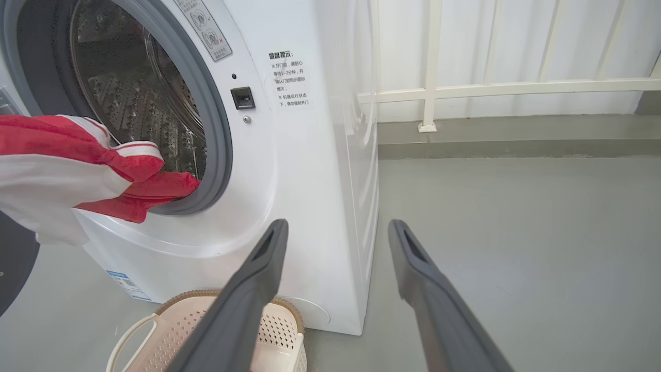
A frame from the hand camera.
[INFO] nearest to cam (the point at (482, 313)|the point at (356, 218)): the point at (356, 218)
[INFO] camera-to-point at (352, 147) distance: 34.2 cm
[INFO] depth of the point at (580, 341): 45.2 cm
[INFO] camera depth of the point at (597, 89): 90.9 cm
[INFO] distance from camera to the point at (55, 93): 37.4 cm
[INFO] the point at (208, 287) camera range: 51.3 cm
